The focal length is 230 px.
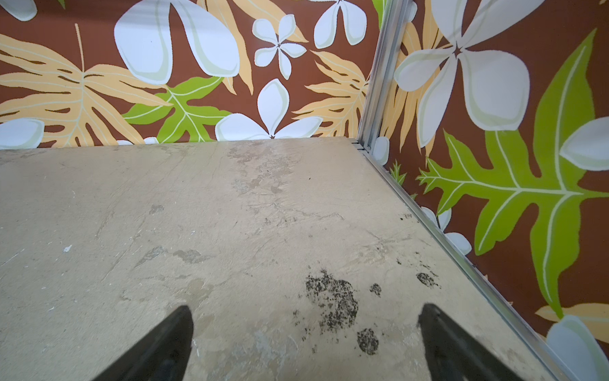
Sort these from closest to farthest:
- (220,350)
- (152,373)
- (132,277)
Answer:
(152,373)
(220,350)
(132,277)

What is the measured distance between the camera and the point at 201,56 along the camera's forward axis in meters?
0.394

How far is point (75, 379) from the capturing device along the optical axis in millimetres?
162

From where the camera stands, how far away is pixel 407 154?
0.441 metres

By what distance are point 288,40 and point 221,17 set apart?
11.5cm

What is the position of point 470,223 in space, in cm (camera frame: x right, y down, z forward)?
(23.5, 4.3, 32.5)

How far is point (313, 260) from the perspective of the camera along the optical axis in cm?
25.2

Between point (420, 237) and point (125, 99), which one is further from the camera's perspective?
point (125, 99)

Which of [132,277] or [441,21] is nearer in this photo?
[132,277]

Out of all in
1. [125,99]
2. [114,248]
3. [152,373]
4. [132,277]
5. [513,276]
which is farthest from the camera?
[125,99]

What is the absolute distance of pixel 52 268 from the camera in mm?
221

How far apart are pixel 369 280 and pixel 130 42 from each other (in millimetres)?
476

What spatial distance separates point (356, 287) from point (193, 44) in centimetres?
42.7

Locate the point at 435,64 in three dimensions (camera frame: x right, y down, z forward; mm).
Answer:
(206, -185, 357)

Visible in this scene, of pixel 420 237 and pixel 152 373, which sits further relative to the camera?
pixel 420 237

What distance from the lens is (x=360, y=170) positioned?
408 millimetres

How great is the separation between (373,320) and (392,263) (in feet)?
0.228

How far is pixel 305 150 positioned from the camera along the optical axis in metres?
0.445

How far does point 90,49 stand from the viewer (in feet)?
1.164

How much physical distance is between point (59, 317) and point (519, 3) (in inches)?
20.48

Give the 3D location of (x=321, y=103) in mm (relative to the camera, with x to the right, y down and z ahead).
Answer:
(36, -175, 492)

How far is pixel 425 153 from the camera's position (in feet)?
1.300

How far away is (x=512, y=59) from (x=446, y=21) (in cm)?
12.2
